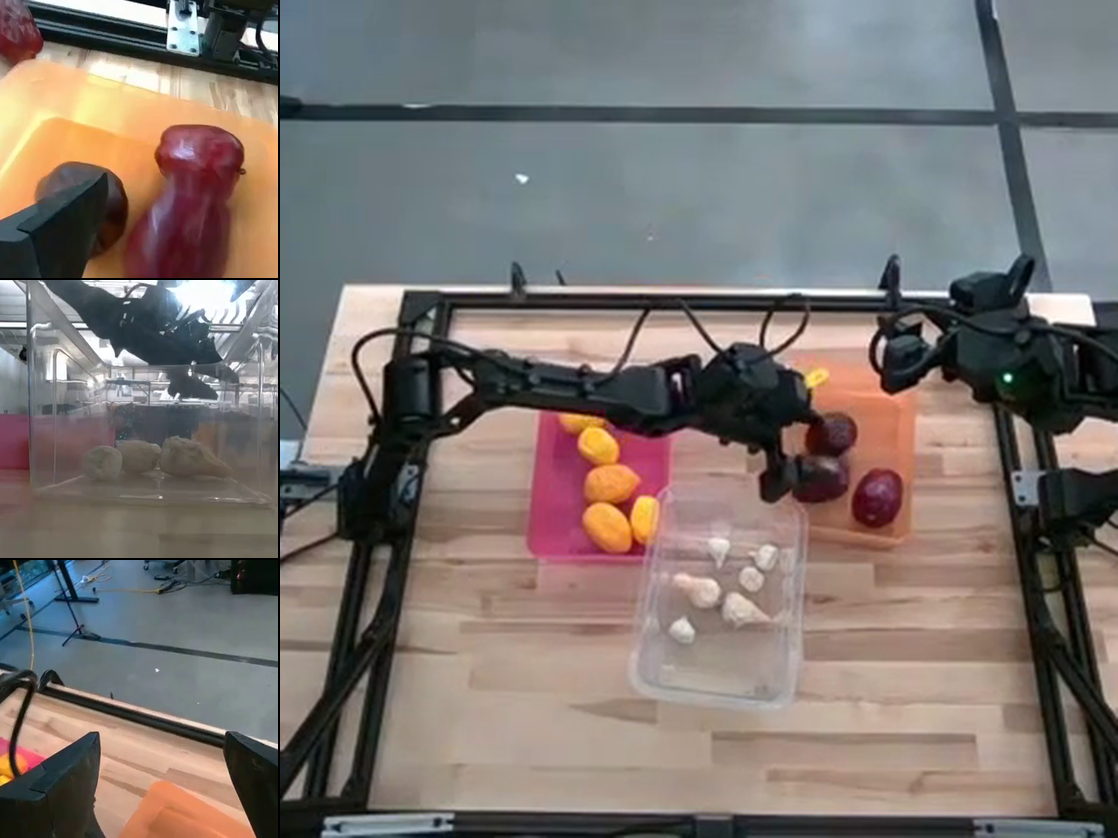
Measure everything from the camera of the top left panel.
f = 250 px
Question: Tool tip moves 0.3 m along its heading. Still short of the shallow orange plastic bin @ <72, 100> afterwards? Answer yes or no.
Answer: No

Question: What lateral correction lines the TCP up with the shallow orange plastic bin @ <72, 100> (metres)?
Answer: Left: 0.13 m

